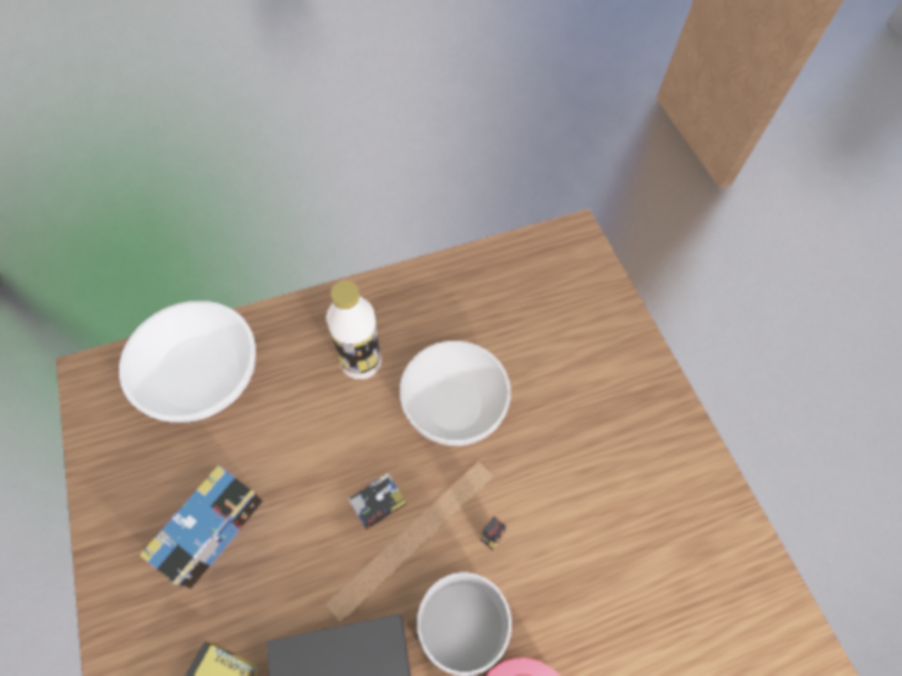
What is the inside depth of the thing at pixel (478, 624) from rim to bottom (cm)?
8 centimeters
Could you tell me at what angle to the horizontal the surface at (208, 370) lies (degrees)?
0°
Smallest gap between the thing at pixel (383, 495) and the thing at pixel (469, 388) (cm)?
6 centimeters
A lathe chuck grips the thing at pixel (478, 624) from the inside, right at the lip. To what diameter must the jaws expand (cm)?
9 centimeters
